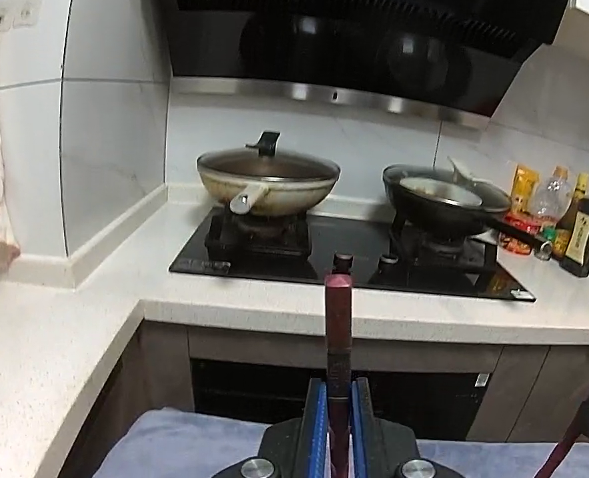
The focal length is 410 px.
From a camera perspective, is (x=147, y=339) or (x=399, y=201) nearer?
(x=147, y=339)

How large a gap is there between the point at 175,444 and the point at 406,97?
38.48 inches

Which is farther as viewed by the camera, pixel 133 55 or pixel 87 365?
pixel 133 55

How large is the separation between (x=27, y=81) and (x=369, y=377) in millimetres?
812

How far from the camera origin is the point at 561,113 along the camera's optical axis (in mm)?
1101

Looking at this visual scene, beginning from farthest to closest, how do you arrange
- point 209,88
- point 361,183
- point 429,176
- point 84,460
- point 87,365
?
point 361,183 > point 209,88 > point 429,176 > point 87,365 > point 84,460

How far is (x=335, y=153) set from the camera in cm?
117.2

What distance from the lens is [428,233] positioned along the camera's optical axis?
93.7cm

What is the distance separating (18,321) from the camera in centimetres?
54.0

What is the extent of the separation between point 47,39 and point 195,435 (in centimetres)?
64.1

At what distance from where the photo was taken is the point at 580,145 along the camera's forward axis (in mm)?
1132

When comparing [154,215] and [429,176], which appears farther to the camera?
[154,215]

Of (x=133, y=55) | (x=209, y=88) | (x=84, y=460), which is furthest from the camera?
(x=209, y=88)

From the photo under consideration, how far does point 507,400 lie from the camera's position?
0.758 meters

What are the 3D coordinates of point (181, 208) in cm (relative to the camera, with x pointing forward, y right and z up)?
(115.4, -32.7, 9.2)

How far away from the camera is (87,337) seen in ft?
1.754

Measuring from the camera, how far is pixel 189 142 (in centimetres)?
116.9

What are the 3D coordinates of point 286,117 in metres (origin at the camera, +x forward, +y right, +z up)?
(1.141, -0.027, 0.349)

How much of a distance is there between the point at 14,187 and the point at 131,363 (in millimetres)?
378

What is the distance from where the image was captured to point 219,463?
41.6 cm

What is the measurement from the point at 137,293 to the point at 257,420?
1.136 ft

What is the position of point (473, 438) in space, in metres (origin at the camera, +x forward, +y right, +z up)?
(0.794, 0.406, -0.453)

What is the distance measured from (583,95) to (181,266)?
1.333m
